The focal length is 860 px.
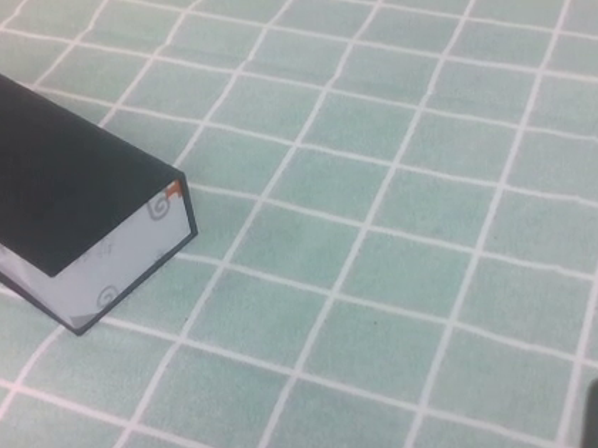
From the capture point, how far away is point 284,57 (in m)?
0.463

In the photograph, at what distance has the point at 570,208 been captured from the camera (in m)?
0.374

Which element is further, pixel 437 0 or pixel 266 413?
pixel 437 0

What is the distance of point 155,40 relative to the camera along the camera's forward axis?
481mm

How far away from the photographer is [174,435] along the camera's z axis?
0.309 metres

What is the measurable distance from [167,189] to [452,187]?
0.419 feet

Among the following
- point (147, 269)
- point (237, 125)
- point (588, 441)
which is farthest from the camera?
point (237, 125)

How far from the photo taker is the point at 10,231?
13.12 inches

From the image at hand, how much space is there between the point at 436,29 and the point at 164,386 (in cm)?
25.5

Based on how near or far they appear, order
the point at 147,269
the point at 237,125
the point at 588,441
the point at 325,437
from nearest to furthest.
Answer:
1. the point at 588,441
2. the point at 325,437
3. the point at 147,269
4. the point at 237,125

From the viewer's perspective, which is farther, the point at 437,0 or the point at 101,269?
the point at 437,0

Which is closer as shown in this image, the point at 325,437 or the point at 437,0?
the point at 325,437

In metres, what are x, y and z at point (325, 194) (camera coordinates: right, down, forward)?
(0.012, -0.013, 0.390)

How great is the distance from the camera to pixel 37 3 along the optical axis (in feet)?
1.685

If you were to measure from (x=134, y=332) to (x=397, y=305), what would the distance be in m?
0.105

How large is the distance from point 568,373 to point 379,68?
0.200 metres

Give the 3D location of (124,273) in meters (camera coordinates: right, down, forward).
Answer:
(-0.070, 0.020, 0.348)

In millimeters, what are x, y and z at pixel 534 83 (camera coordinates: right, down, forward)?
(117, -70, 434)

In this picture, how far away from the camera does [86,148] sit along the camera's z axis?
0.362 metres

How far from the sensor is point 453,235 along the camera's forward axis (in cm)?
36.8

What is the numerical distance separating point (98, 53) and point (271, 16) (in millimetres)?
96

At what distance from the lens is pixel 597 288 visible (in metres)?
0.343

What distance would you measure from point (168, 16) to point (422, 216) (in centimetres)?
20.7
